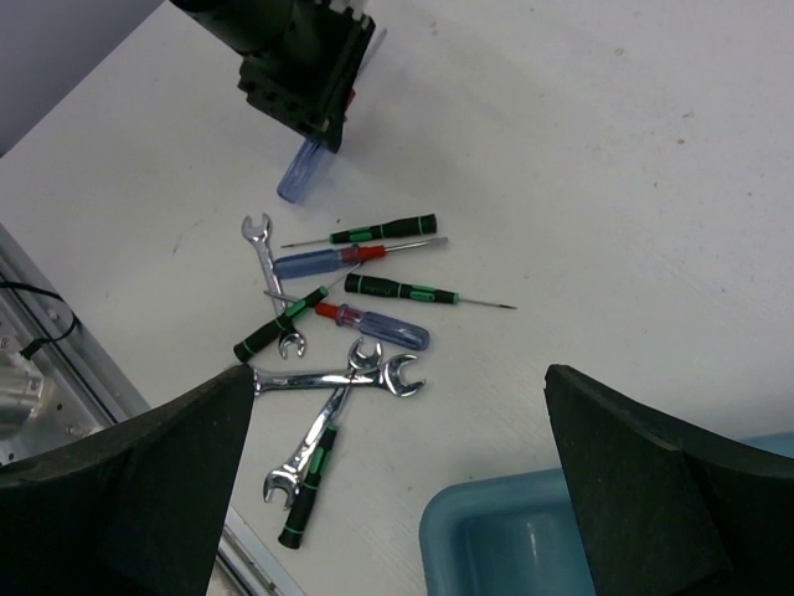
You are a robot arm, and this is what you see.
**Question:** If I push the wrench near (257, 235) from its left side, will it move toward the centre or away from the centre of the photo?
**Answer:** Toward the centre

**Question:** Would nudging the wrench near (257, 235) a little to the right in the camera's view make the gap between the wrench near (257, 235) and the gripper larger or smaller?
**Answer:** Smaller

